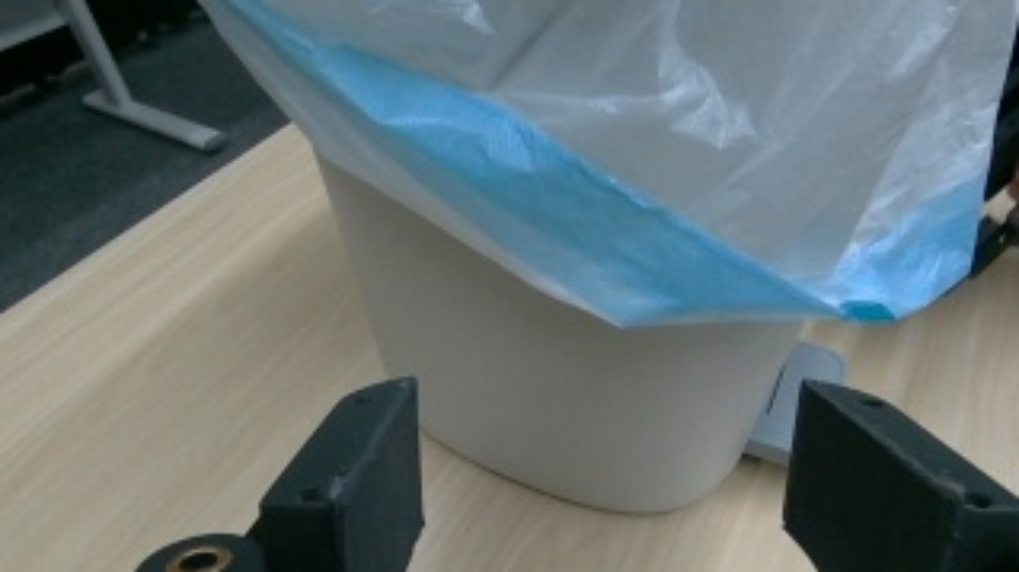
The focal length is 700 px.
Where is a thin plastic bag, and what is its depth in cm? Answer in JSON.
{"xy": [704, 158], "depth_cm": 14.2}
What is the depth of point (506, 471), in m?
0.311
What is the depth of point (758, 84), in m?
0.135
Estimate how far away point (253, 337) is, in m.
0.379
